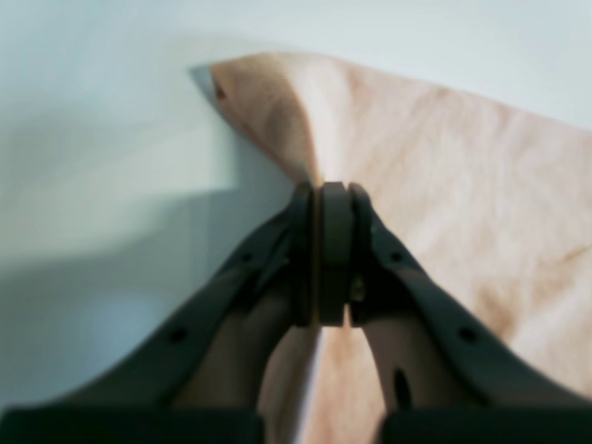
**Calculate the distance from the surface at column 219, row 153 to the surface at column 34, row 144. Answer in centimeters. Reply in plain English.**
Close to 5.6 centimeters.

**Distance of the surface at column 163, row 226 from camera < 8.1 centimeters? Yes or no?**
no

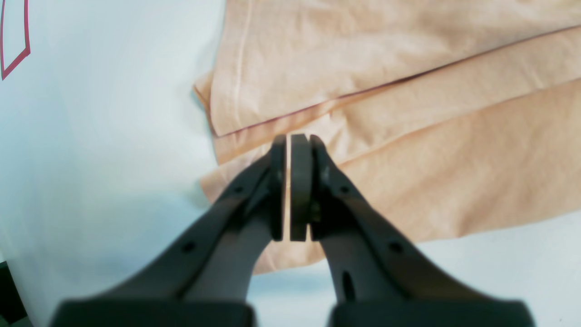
**Calculate the distance from the surface at column 50, row 156 to the surface at column 233, row 218. Answer in centimeters. Reply in plain English.**
Close to 35.0 centimeters.

**Distance of the surface at column 516, row 146 from camera < 6 centimeters? Yes or no?**
no

